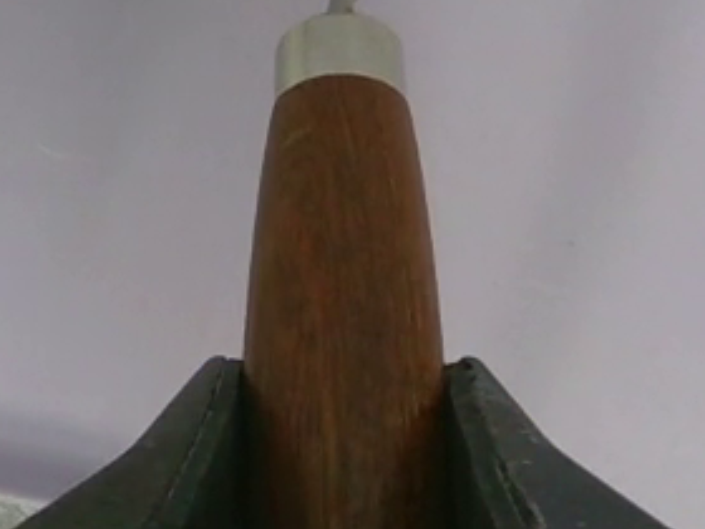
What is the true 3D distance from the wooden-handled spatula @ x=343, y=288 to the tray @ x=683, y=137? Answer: 15.2 cm
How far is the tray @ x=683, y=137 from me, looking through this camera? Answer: 25.9 cm
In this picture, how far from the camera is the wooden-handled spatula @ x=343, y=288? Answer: 13.5 cm
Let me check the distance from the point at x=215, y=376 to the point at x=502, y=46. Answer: 14.5 cm
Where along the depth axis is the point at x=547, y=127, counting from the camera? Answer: 25.7 cm
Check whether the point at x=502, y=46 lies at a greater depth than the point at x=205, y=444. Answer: yep
